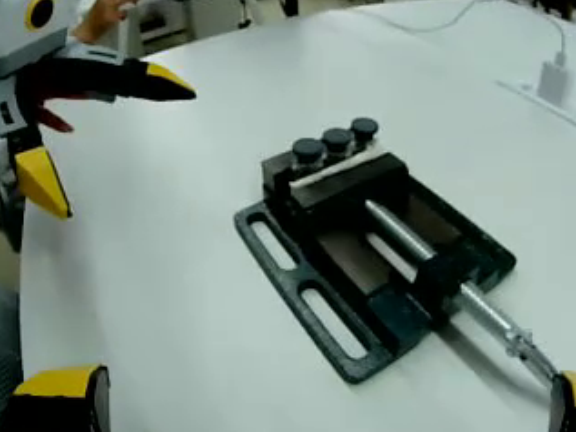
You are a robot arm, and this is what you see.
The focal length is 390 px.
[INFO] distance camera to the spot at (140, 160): 14.2 inches
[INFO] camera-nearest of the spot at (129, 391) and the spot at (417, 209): the spot at (129, 391)
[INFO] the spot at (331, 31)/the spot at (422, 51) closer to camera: the spot at (422, 51)
